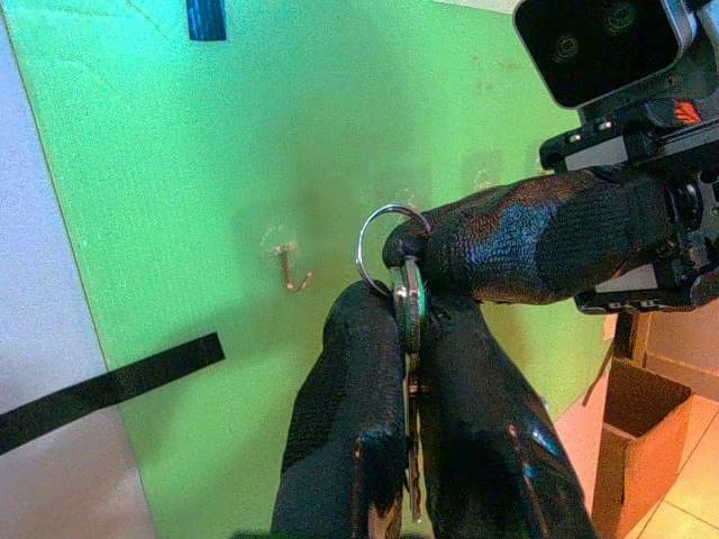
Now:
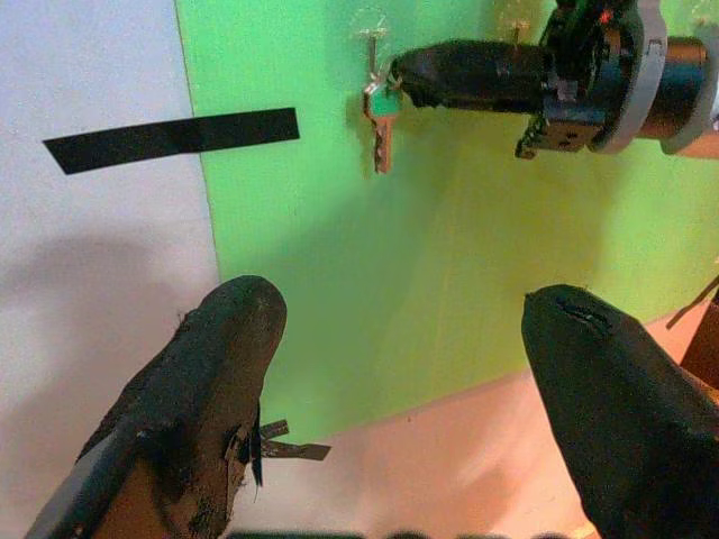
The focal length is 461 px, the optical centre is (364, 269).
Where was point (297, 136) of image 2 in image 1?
[222, 357]
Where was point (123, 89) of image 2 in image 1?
[21, 368]
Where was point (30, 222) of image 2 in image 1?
out of view
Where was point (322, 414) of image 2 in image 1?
out of view
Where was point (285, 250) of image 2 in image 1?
[223, 470]
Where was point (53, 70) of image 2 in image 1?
out of view
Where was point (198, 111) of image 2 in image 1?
[112, 364]
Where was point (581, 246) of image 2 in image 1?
hidden
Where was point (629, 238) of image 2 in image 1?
[536, 345]
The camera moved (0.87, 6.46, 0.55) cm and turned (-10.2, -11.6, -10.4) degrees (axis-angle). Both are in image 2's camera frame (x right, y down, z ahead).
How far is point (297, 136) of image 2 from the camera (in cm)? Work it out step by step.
In image 1: (222, 357)
Lens distortion: small
With the camera's turn undone = (222, 357) rotated by (10.2, 11.6, 10.4) degrees = (315, 255)
Disparity in y = 255 - 136 = 119 px
Pixels from centre = 255 - 269 = -14 px
Depth = (focal length × move down - pixels from centre × move ahead) / disparity = (461 × 6.46 - (-14) × 0.55) / 119 = (2978.06 - (-7.7)) / 119 = 2985.76 / 119 = 25.1 cm
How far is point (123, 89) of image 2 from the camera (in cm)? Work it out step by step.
In image 1: (21, 368)
Lens distortion: small
With the camera's turn undone = (21, 368) rotated by (10.2, 11.6, 10.4) degrees = (147, 231)
Disparity in y = 231 - 89 = 142 px
Pixels from centre = 231 - 269 = -38 px
Depth = (focal length × move down - pixels from centre × move ahead) / disparity = (461 × 6.46 - (-38) × 0.55) / 142 = (2978.06 - (-20.9)) / 142 = 2998.96 / 142 = 21.1 cm
